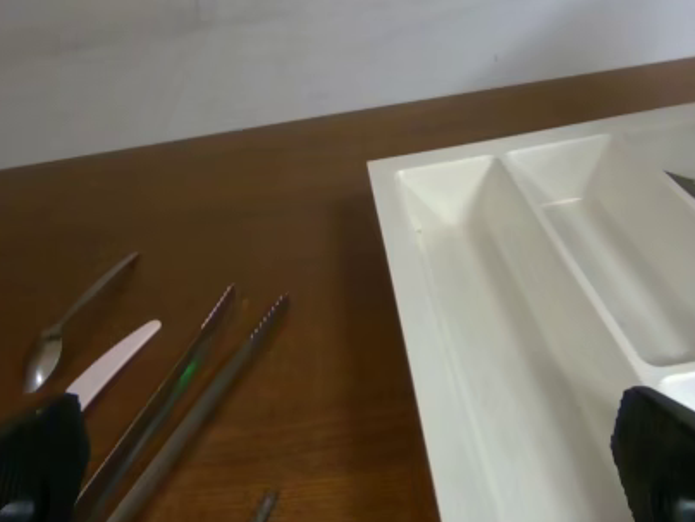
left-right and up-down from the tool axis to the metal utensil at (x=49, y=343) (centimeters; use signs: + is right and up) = (-20.0, -15.9)
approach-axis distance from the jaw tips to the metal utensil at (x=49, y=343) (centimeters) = 22.0
